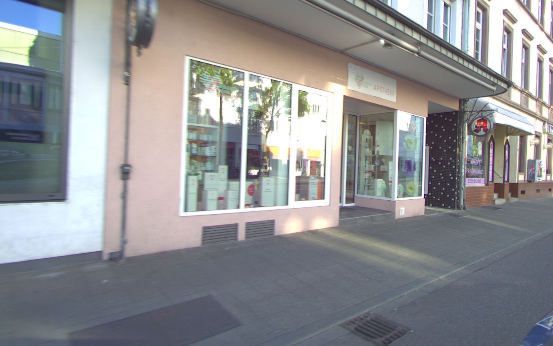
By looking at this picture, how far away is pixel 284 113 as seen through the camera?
6.03 m

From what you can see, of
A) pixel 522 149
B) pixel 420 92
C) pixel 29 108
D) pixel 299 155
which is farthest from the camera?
pixel 522 149

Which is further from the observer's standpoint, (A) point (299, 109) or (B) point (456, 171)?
(B) point (456, 171)

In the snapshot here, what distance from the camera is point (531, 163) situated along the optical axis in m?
15.8

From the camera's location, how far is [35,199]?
12.1 ft

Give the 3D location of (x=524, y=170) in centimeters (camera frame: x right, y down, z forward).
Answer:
(1207, -12, 1560)

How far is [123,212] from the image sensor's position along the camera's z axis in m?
4.27

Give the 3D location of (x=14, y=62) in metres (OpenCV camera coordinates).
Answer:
(-2.99, -1.21, 3.77)

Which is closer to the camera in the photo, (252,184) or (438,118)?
(252,184)

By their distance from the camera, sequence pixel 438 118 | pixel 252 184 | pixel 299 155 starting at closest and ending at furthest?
1. pixel 252 184
2. pixel 299 155
3. pixel 438 118

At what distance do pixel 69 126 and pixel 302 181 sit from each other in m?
4.68

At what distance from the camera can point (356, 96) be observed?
7.06 m

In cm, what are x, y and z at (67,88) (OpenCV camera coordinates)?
(-241, -94, 382)

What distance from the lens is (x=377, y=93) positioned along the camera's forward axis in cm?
751

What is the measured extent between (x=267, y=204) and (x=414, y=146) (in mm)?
5281

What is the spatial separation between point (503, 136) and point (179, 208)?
14.3 meters

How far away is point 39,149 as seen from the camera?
12.7ft

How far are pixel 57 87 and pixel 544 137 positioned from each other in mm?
21661

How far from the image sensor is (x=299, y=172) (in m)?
7.31

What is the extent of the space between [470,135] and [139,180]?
11355mm

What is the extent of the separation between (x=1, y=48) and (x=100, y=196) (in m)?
1.84

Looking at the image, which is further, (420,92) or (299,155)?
(420,92)

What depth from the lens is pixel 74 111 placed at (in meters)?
3.92
